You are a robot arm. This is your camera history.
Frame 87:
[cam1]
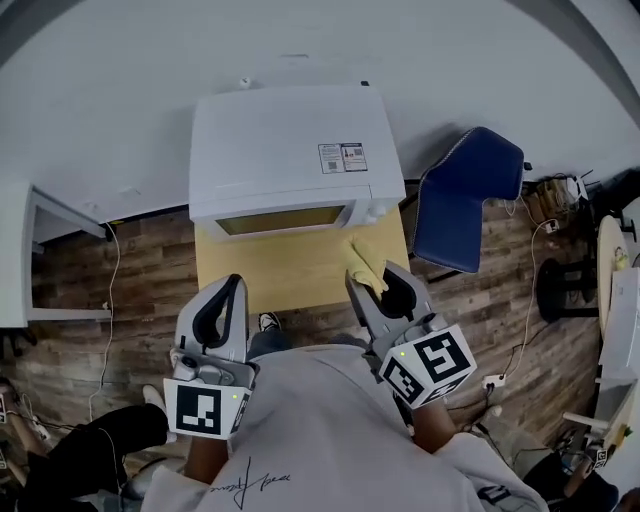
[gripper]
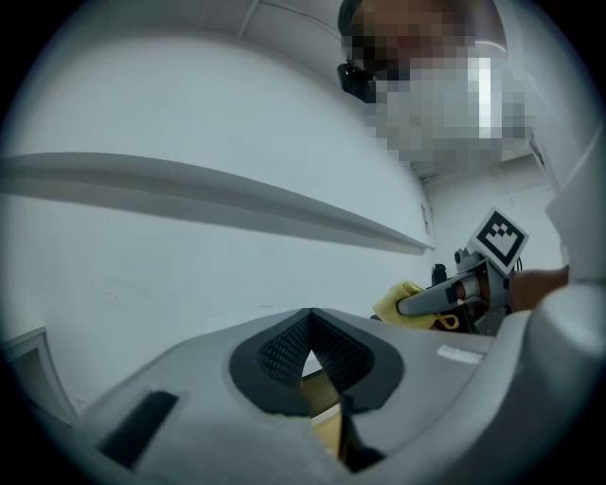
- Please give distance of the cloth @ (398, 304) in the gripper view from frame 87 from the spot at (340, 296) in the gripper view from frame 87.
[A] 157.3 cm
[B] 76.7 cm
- B
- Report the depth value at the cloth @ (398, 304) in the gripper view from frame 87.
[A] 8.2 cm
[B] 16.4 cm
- B
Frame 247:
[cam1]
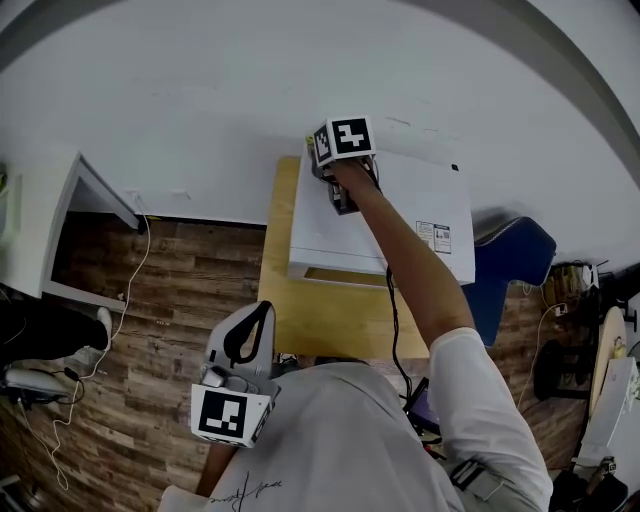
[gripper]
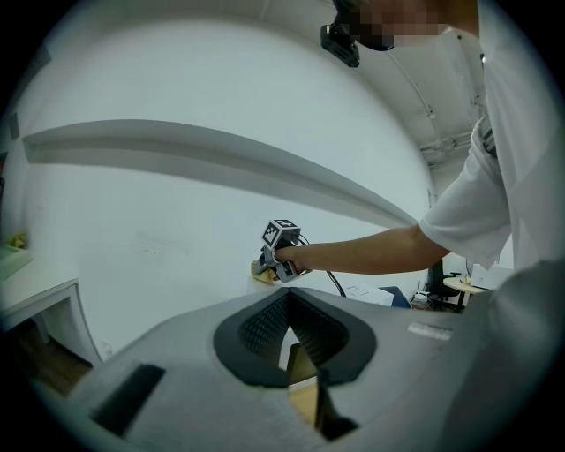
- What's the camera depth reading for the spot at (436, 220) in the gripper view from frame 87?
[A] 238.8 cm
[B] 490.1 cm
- A
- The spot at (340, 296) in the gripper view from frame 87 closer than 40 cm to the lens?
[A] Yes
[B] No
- B
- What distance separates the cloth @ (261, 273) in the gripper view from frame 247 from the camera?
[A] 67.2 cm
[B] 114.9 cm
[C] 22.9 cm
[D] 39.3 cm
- D
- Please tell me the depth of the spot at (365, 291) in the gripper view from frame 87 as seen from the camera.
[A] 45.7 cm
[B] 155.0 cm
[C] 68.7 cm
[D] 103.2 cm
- D
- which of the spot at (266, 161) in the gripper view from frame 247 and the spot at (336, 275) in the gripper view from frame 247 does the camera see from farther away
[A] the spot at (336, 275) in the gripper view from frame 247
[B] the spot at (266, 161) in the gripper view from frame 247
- A
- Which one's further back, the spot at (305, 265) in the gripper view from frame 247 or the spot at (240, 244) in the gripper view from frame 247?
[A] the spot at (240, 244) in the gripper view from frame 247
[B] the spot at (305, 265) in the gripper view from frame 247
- A
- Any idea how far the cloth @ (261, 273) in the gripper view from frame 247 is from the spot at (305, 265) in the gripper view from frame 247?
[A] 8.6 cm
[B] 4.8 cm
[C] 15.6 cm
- C
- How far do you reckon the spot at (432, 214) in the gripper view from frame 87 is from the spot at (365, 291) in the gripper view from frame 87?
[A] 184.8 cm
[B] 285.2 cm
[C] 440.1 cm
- B
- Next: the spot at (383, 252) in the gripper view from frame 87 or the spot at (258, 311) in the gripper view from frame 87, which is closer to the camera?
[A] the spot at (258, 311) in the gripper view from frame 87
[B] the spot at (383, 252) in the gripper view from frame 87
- A
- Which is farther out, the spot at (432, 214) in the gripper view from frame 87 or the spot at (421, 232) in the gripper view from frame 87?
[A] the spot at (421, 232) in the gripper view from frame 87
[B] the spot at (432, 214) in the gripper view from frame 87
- B
